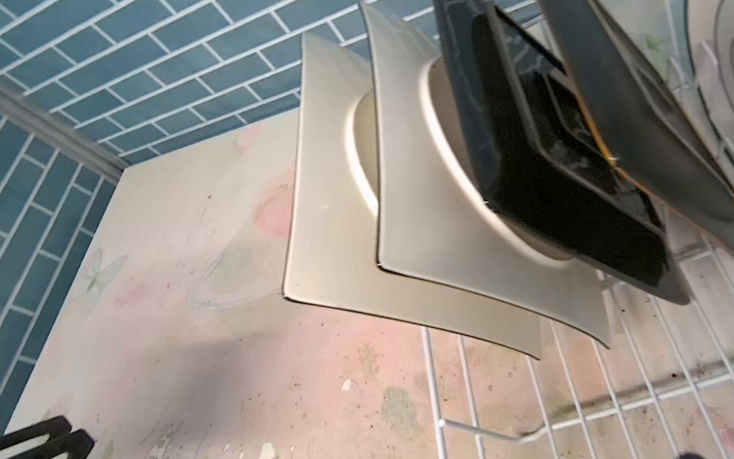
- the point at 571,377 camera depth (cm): 34.4
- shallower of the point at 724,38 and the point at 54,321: point at 724,38
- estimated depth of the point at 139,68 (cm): 76.5
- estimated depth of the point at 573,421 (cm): 33.1
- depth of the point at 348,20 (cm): 63.1
